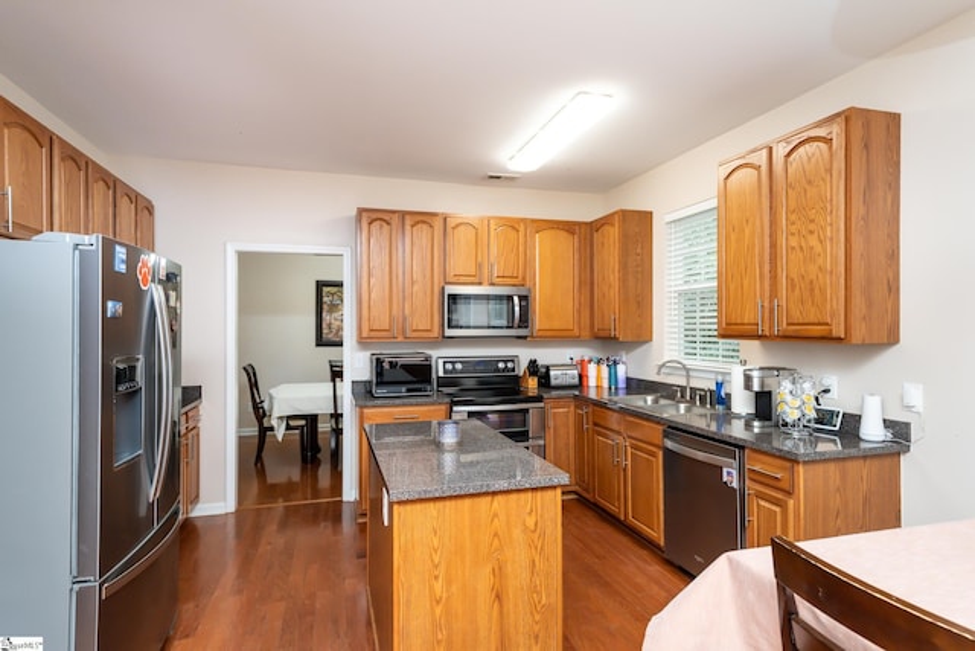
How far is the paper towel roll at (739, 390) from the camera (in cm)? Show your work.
Edge pixels: (741, 365), (742, 415)
True size ~ 29.7 cm
Apparent size = sqrt((742 - 741)**2 + (415 - 365)**2) = 50 px
Focal length ~ 500 px
Distance = focal length * true size / apparent size = 500 * 29.7 / 50 = 297.0 cm
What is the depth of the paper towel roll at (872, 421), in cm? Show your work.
Edge pixels: (872, 394), (872, 442)
True size ~ 22.2 cm
Apparent size = 442 - 394 = 48 px
Distance = focal length * true size / apparent size = 500 * 22.2 / 48 = 231.2 cm
